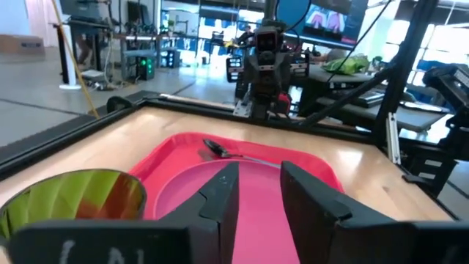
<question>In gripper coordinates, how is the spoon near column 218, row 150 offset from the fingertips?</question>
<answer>The fingertips will meet the spoon near column 218, row 150 after a gripper-frame move of 50 millimeters to the left, 152 millimeters down and 372 millimeters forward.</answer>
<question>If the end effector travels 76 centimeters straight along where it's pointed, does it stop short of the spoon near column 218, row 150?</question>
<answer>No.</answer>
